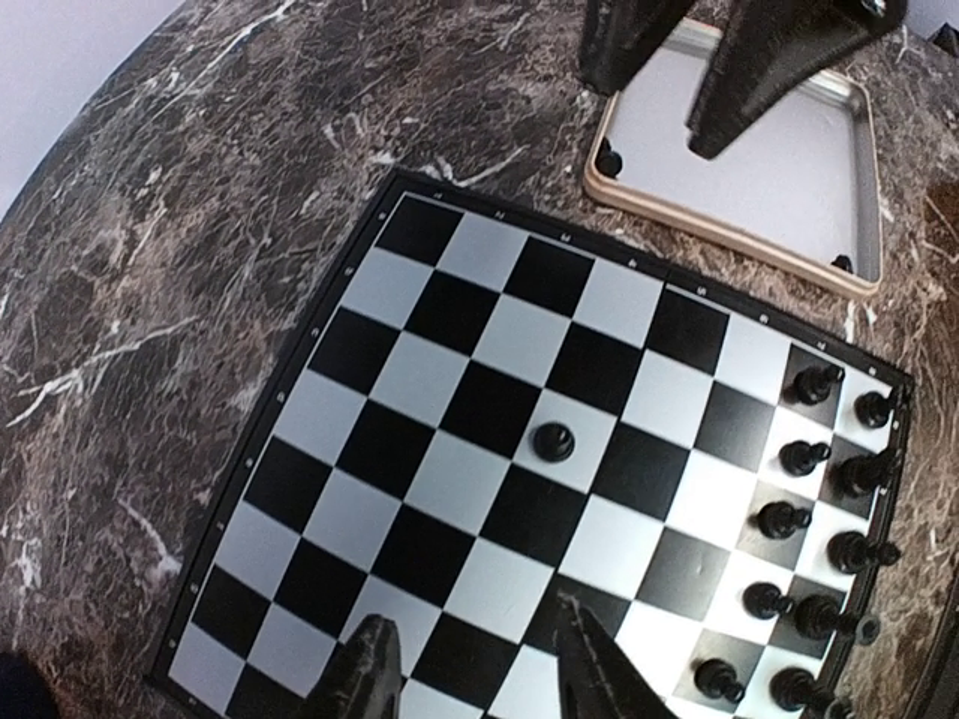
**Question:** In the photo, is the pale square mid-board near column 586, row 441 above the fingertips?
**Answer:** yes

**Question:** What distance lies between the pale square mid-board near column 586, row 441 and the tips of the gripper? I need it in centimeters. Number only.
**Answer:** 11

